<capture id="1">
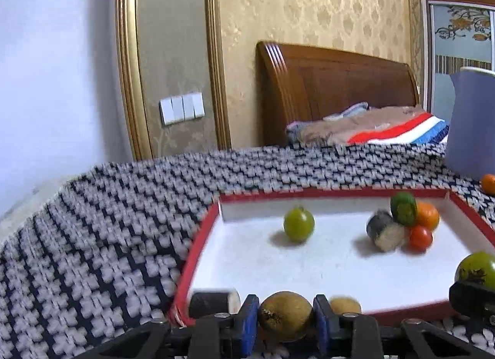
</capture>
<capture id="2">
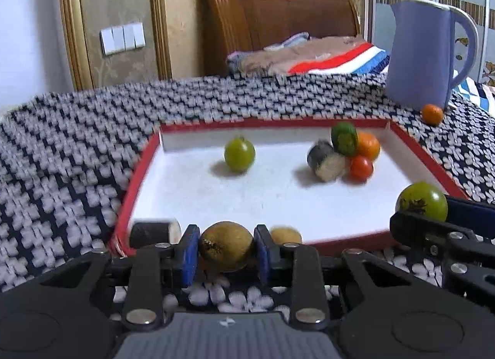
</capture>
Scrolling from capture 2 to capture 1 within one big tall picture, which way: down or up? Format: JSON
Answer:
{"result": "up"}
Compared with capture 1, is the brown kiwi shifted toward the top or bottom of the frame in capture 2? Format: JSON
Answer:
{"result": "top"}
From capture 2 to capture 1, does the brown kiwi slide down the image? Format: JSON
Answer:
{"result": "yes"}
